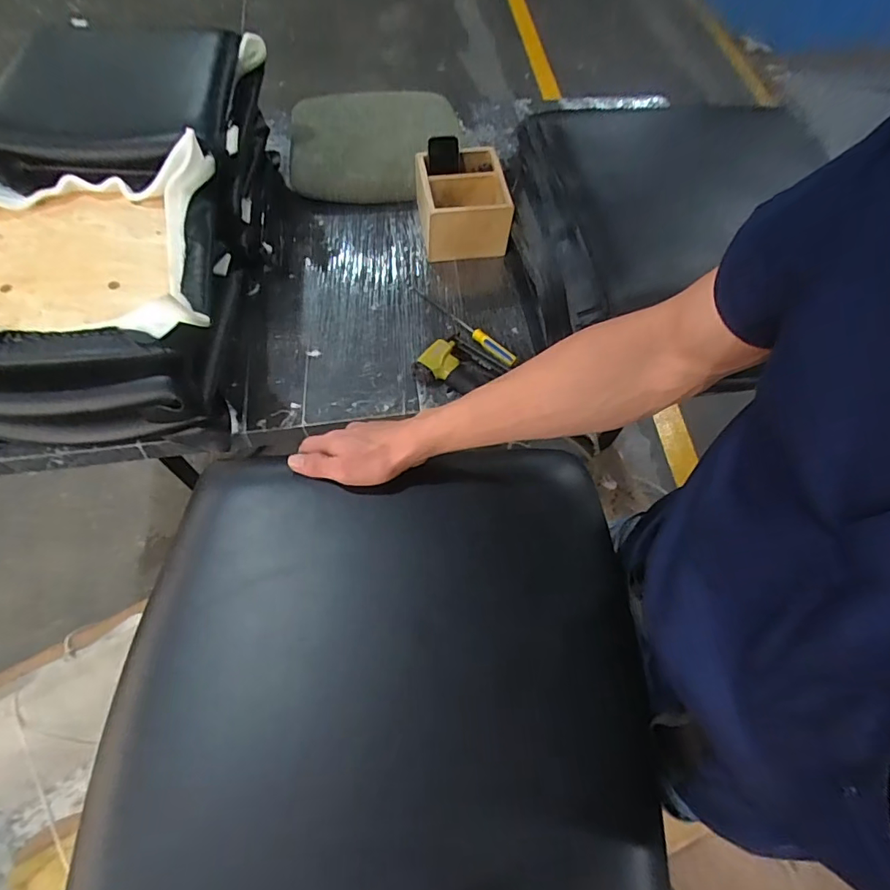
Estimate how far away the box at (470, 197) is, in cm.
121.6
